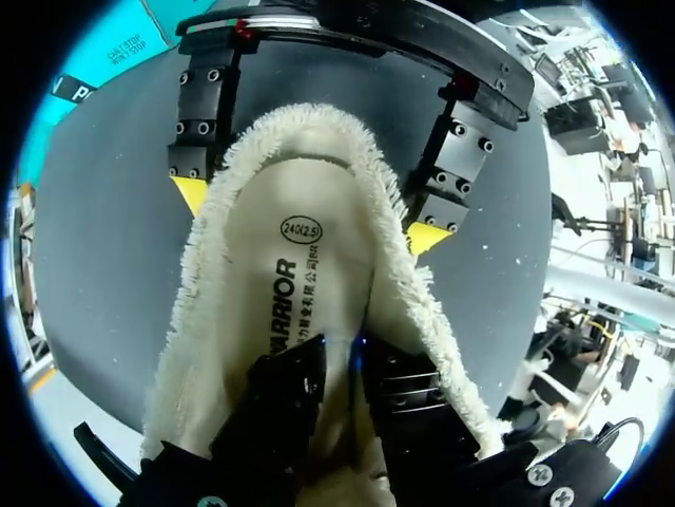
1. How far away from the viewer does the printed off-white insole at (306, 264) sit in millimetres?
98 millimetres
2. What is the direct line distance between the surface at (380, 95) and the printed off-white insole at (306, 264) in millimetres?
110 millimetres
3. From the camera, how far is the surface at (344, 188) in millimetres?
95 millimetres
